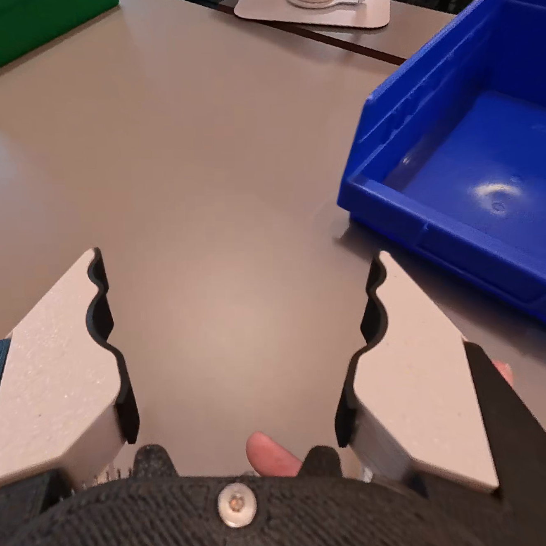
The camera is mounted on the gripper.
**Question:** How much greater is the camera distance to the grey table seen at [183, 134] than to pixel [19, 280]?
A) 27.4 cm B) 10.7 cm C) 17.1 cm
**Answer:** B) 10.7 cm

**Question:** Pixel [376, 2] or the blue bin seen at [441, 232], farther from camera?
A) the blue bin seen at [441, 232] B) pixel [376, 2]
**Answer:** B) pixel [376, 2]

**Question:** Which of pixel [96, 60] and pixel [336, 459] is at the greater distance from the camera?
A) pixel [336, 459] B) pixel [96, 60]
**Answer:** B) pixel [96, 60]

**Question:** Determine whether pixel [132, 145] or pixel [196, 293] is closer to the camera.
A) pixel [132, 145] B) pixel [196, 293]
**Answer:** B) pixel [196, 293]

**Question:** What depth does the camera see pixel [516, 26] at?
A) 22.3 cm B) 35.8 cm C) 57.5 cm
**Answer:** B) 35.8 cm

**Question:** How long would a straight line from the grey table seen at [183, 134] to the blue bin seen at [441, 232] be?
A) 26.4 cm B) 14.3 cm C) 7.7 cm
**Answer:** A) 26.4 cm

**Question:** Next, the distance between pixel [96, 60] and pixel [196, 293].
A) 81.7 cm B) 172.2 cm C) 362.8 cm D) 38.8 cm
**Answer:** D) 38.8 cm

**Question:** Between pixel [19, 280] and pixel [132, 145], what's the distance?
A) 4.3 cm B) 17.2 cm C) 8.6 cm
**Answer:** B) 17.2 cm

